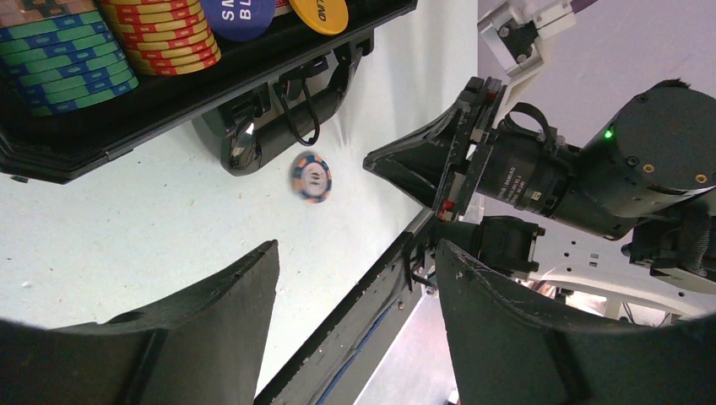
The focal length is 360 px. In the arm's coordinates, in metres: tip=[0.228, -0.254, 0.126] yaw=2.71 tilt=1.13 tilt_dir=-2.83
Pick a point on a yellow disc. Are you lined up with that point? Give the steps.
Yellow disc: at (324, 17)
Spot straight below the gripper: (183, 212)
Offset right in the image ≈ 0.078 m
Offset up in the image ≈ 0.117 m
Image right, in the arm's axes = (cos(yaw), sin(yaw)) = (cos(2.71), sin(2.71)) = (-0.908, 0.418)
Image up, in the arm's axes = (-sin(yaw), cos(yaw)) = (-0.418, -0.908)
Move = offset right × image right + offset up × image up = 0.078 × (-0.908, 0.418) + 0.117 × (-0.418, -0.908) = (-0.120, -0.074) m
Goal = tip + move = (0.228, -0.254) + (-0.120, -0.074) = (0.108, -0.328) m
Distance to move = √((-0.120)² + (-0.074)²) = 0.141 m
Lined up (within 0.02 m)? 0.141 ≥ 0.02, so no
